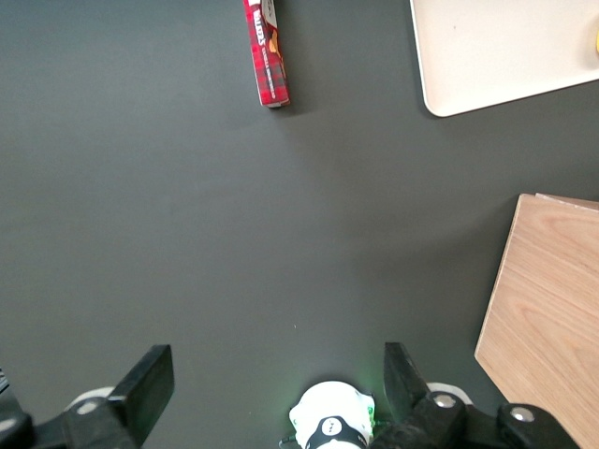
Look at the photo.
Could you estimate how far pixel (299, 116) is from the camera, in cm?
62.9
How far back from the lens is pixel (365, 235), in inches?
27.1
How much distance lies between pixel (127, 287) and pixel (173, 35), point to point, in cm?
47.4
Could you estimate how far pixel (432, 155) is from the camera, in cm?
64.8
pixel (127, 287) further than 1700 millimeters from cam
no
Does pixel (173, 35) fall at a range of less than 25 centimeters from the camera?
no
